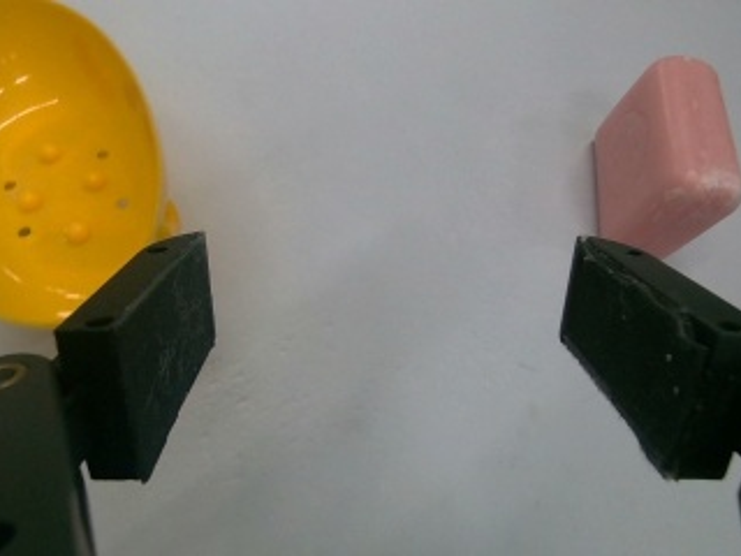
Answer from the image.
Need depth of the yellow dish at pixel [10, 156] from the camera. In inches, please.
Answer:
Roughly 6.9 inches from the viewpoint.
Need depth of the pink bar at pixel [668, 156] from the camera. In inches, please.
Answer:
Roughly 7.4 inches from the viewpoint.
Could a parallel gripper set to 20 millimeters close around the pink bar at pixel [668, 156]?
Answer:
No.
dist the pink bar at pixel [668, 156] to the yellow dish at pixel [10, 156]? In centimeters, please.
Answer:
Roughly 24.0 centimeters.
